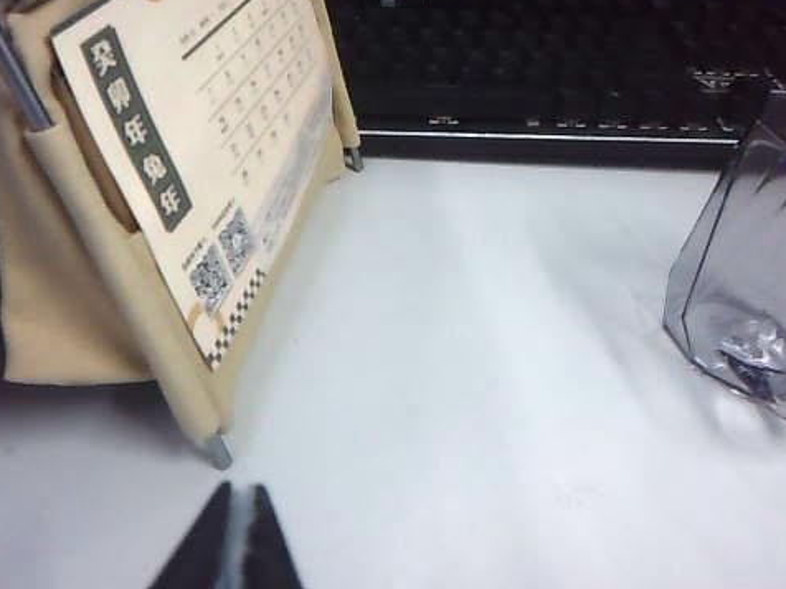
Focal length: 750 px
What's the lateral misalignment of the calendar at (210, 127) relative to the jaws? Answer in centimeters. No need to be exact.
3 cm left
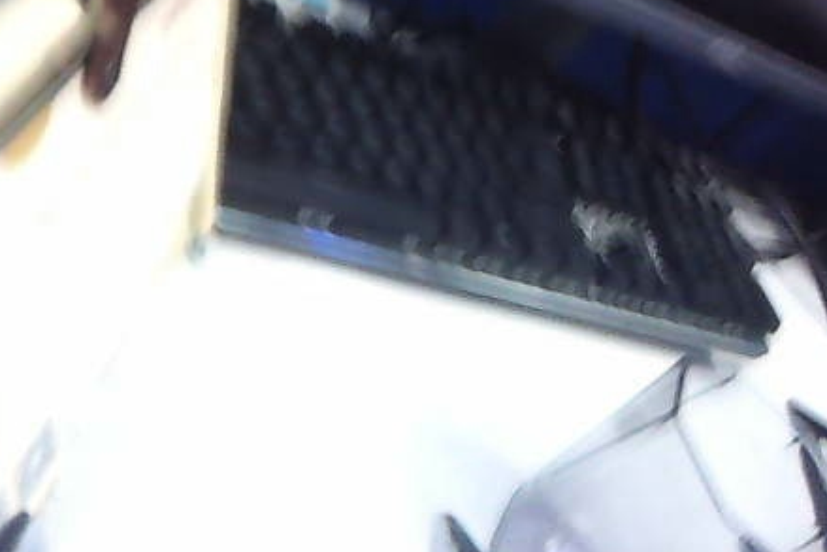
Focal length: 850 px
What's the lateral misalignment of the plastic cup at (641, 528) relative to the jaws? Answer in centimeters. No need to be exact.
11 cm right
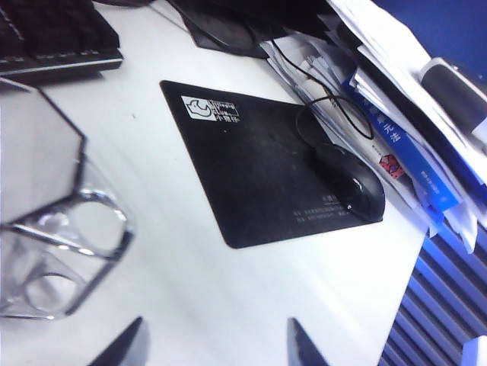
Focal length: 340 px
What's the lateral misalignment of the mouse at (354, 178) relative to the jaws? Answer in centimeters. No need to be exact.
13 cm right
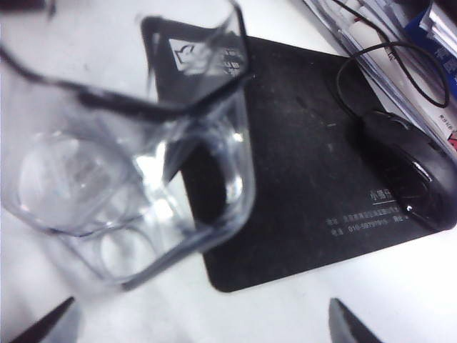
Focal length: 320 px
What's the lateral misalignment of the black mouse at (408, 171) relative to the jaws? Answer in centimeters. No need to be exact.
15 cm right
